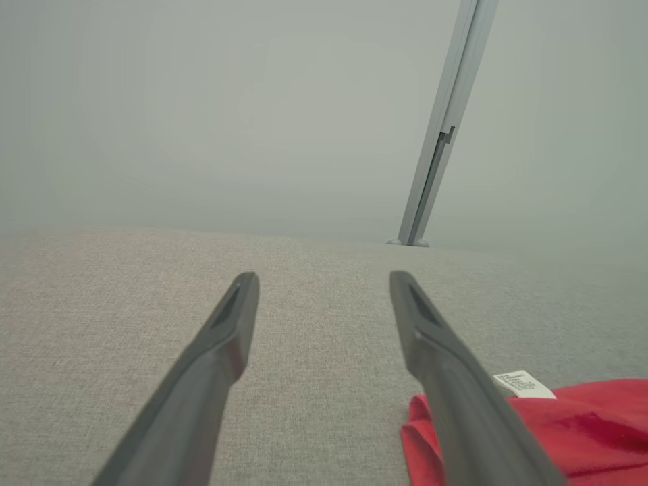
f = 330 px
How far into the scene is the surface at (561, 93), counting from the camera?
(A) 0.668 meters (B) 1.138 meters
A
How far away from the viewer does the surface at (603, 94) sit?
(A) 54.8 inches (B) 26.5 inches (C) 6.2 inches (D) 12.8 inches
B
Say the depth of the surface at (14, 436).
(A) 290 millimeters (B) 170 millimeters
B
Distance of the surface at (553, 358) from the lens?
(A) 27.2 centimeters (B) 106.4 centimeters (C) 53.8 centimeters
A
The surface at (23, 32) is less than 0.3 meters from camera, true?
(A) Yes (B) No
B
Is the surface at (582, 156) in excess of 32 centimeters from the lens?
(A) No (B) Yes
B
